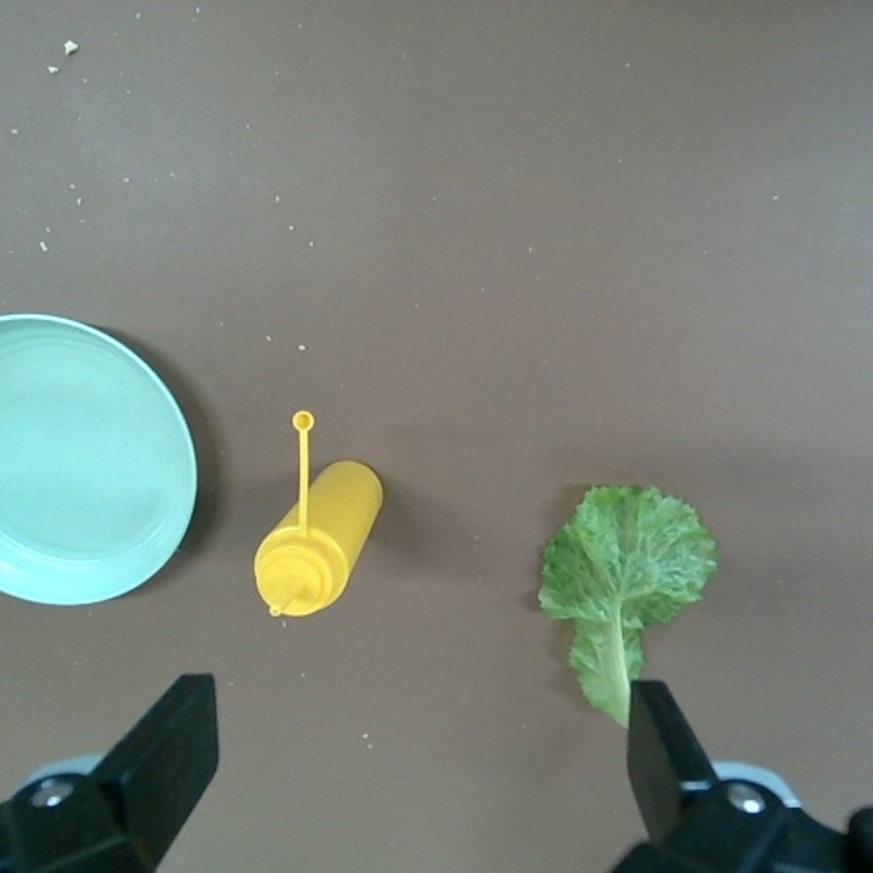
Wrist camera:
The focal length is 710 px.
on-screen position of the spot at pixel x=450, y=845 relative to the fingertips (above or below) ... Below
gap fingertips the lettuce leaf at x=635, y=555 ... 33.9 cm
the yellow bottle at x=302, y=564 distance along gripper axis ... 17.7 cm
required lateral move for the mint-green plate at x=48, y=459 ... Left
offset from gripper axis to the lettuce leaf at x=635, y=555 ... 12.3 cm right, then 5.6 cm down
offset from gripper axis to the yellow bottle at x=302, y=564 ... 7.1 cm left, then 2.1 cm down
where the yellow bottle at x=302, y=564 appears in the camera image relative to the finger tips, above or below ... Above
